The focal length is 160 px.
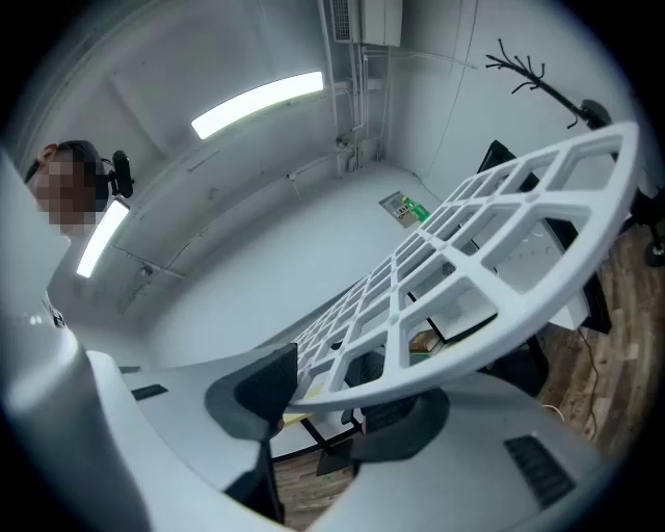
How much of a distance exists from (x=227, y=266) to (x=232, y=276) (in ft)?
0.666

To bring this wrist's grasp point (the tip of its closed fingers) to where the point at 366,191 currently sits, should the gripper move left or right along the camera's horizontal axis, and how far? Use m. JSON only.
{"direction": "right", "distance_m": 0.530}

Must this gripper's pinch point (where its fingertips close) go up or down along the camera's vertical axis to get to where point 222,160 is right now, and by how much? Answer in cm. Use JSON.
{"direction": "up", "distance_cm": 127.2}

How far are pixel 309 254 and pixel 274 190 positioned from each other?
103.5cm

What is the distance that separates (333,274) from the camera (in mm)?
1754

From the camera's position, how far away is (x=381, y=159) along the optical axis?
240.4 centimetres

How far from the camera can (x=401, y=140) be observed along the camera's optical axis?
6.147 ft

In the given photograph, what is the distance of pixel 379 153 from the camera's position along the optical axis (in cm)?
227.5

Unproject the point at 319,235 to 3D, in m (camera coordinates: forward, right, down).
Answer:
(1.957, -0.141, -0.374)

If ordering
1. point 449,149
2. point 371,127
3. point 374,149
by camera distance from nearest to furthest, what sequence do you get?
point 449,149 → point 371,127 → point 374,149

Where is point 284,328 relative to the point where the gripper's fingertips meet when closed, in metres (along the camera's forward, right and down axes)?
(1.479, -0.493, 0.637)

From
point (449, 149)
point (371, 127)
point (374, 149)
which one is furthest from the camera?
point (374, 149)

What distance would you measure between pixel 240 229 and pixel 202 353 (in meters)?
1.821

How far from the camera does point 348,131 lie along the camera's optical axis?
5.786 ft

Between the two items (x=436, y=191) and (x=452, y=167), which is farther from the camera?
(x=436, y=191)

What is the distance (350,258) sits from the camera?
180.3 centimetres

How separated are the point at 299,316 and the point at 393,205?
1895mm

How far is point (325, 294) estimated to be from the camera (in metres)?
1.678

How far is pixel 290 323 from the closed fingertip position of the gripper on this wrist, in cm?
166.0

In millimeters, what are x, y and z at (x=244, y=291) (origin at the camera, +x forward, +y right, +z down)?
(1791, -1064, 329)

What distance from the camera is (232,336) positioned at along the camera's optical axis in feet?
5.265

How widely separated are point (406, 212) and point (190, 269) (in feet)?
11.054

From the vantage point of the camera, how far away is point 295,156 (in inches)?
75.22

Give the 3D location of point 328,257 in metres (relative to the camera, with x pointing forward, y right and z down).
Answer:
(1.836, -0.021, -0.091)

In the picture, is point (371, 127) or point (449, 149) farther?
point (371, 127)

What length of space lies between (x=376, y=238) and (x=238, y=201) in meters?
1.803

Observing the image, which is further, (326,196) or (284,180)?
(326,196)
